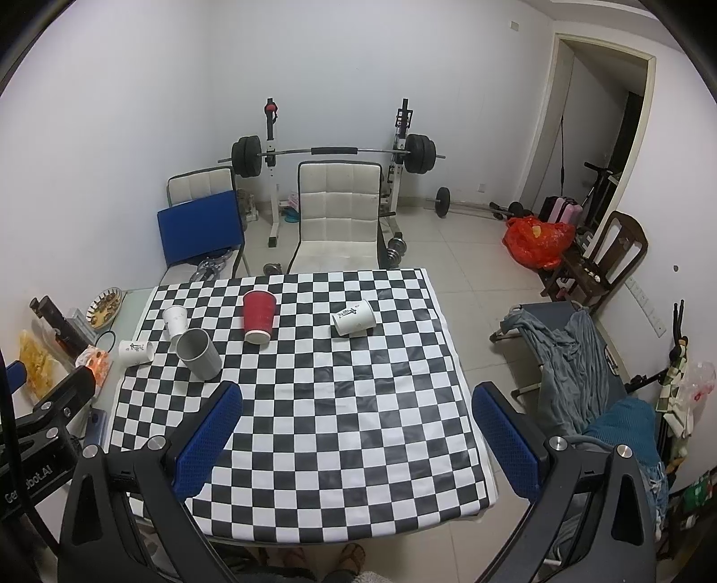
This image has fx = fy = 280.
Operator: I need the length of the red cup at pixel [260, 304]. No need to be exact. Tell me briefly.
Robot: Looks like 14 centimeters.
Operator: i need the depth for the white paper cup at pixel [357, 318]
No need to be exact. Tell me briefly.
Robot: It's roughly 69 centimeters from the lens.
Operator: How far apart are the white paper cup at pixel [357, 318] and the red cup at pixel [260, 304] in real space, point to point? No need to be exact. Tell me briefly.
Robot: Roughly 25 centimeters in a straight line.
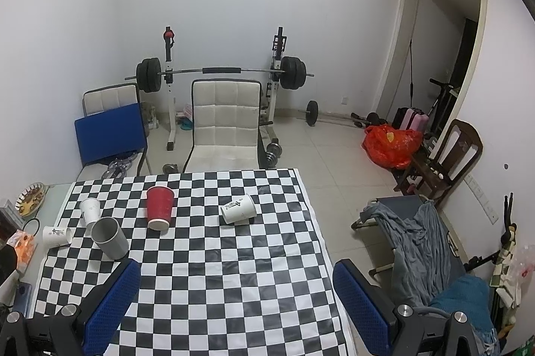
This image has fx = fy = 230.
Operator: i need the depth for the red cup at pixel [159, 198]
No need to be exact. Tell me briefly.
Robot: It's roughly 69 centimeters from the lens.
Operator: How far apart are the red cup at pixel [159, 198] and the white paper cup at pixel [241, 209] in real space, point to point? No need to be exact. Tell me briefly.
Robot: Roughly 25 centimeters in a straight line.
